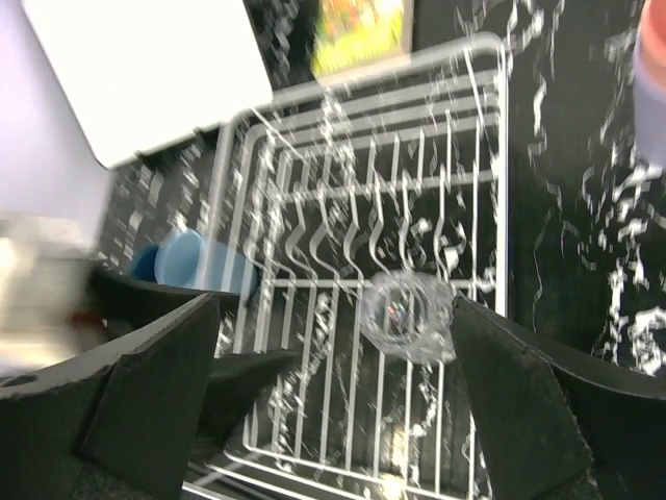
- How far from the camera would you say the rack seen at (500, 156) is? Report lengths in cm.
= 42.2
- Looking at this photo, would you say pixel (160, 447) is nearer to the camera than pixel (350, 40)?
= yep
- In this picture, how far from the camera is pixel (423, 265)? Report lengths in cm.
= 43.6
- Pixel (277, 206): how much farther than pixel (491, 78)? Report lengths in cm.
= 11.2
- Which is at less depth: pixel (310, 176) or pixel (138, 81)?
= pixel (310, 176)
